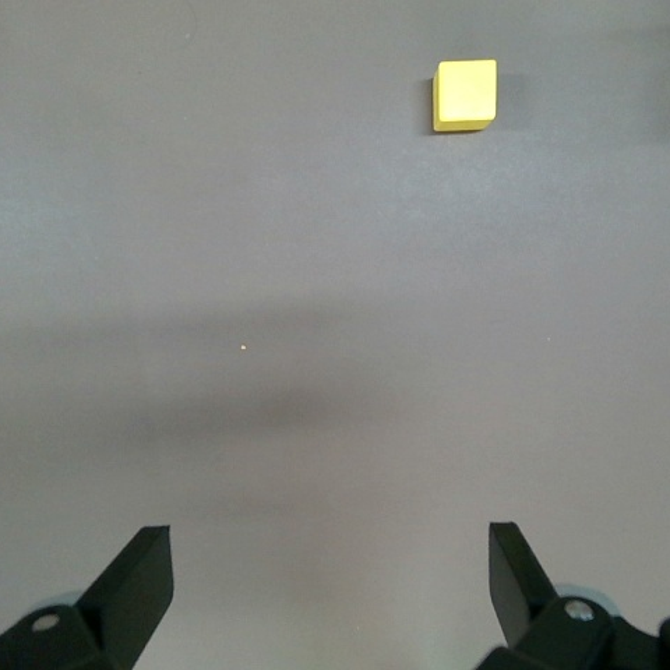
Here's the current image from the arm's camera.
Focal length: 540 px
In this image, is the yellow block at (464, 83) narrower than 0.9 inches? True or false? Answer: false
